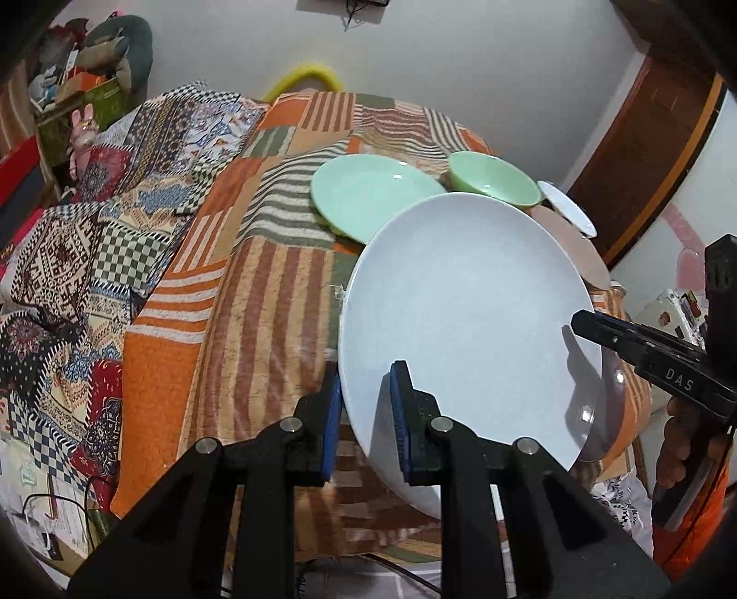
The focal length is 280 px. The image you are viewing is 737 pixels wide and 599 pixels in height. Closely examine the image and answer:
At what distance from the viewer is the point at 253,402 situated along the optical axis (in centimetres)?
16.6

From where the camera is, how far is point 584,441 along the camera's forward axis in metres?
0.128

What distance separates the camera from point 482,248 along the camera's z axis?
167 mm

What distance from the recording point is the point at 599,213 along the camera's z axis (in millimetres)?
1554

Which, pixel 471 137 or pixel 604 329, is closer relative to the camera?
pixel 604 329

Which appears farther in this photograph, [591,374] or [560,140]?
[560,140]

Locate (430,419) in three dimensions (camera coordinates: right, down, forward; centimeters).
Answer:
(1.9, 3.8, 8.3)

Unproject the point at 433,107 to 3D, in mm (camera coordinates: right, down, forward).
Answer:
(363, -1089, 1329)

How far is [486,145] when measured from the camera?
73.0 centimetres

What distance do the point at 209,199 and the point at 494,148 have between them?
1872 millimetres

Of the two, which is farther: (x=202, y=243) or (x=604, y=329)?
(x=202, y=243)

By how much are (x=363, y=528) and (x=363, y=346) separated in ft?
0.417

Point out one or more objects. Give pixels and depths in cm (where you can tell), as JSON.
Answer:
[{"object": "large white plate", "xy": [470, 314], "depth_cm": 15.9}, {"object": "wooden door", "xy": [645, 157]}, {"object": "floor", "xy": [51, 512]}]

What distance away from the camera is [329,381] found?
0.356 feet

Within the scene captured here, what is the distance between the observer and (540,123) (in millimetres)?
1425

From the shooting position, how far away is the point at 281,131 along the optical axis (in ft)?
1.631

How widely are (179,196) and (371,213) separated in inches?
16.22

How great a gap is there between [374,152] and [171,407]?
449 mm
